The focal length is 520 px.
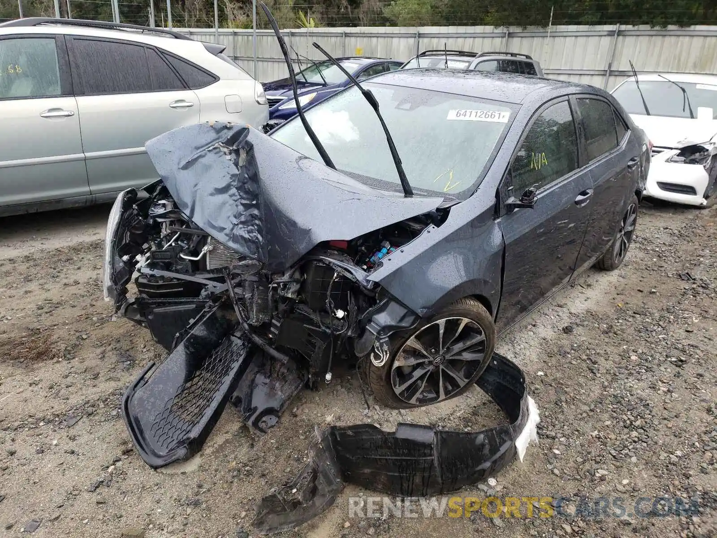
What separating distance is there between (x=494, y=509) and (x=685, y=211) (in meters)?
5.95

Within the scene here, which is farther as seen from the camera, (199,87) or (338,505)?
(199,87)

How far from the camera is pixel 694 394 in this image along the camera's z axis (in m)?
3.21

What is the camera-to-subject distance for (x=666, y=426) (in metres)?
2.93

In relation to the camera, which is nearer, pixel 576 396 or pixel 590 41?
pixel 576 396

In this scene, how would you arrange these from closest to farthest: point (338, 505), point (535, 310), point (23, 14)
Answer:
1. point (338, 505)
2. point (535, 310)
3. point (23, 14)

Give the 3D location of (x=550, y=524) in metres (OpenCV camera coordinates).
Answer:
(0.85, 1.13, 2.31)

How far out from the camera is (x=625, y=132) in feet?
14.3

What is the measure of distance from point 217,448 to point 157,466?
0.30 meters

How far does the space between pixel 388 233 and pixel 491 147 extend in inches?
33.1

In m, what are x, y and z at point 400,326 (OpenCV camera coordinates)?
(0.19, 0.26, 2.41)

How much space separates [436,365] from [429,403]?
254 mm

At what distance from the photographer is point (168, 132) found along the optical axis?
324 cm

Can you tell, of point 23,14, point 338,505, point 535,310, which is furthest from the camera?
point 23,14

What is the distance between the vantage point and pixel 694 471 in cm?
263

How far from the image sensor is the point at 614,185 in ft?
13.1

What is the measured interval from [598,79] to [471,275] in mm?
12868

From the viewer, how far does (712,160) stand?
645 centimetres

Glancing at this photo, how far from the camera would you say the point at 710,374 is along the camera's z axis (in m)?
3.42

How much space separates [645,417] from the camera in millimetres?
2986

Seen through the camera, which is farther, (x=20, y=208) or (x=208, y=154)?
(x=20, y=208)

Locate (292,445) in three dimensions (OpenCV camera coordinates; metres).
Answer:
(-0.33, 0.88, 2.62)

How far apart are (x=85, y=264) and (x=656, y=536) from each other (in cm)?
433
